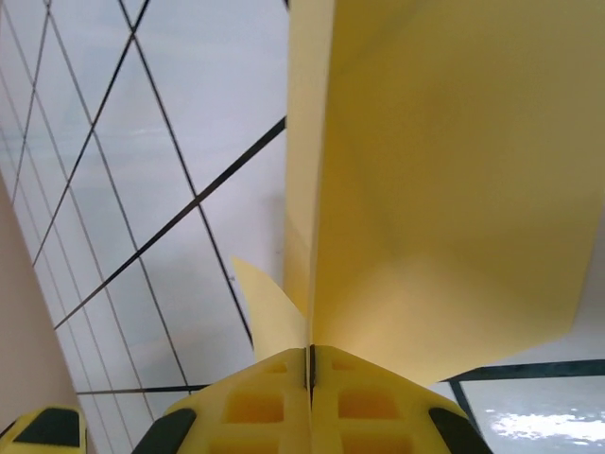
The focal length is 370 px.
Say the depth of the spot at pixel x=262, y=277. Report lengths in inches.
6.7 inches

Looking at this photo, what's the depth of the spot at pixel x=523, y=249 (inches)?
3.6 inches

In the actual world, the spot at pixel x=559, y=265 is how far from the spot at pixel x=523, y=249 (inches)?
0.3 inches

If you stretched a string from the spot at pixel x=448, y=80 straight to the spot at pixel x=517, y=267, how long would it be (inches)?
2.0 inches

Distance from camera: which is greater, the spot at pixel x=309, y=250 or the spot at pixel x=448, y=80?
the spot at pixel x=309, y=250

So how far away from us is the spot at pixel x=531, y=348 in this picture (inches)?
3.8 inches

